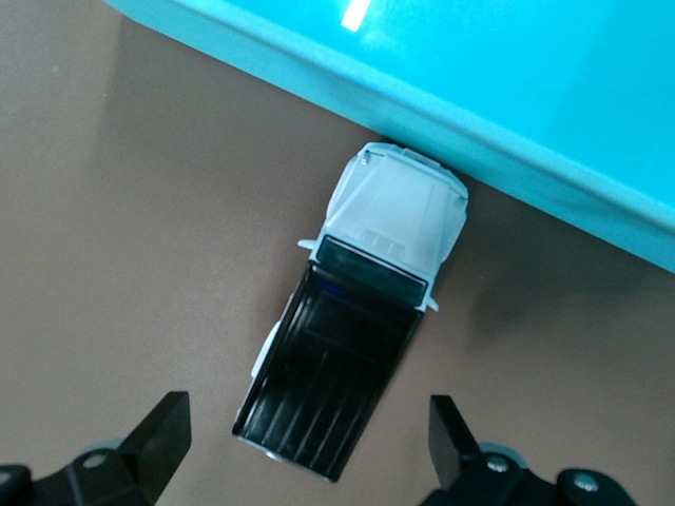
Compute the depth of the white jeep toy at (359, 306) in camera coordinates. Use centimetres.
Around 13.7 centimetres
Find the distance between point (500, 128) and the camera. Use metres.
Around 0.084 metres
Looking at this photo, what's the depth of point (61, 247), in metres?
Around 0.195 metres
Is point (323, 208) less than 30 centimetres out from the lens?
Yep
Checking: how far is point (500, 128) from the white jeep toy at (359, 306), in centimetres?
Around 7.4 centimetres
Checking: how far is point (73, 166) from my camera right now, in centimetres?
Around 19.0 centimetres
